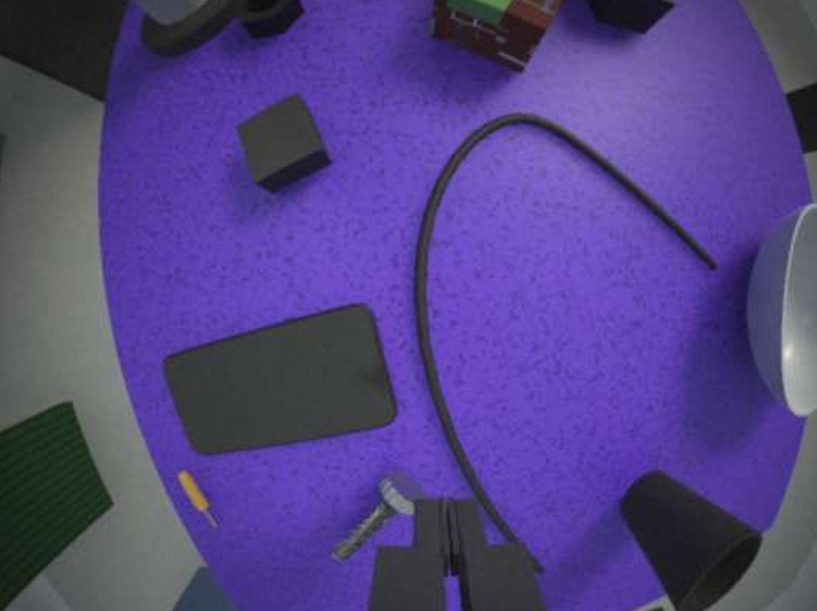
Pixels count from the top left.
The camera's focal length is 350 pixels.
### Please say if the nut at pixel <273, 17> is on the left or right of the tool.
Left, I think.

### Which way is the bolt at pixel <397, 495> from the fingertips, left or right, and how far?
About 2.2cm left.

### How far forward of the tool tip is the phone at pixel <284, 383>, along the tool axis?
The phone at pixel <284, 383> is 6.1cm ahead.

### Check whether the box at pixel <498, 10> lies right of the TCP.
yes

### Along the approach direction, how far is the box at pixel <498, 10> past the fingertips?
Still 3.4cm.

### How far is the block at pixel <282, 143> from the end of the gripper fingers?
approx 18.0cm

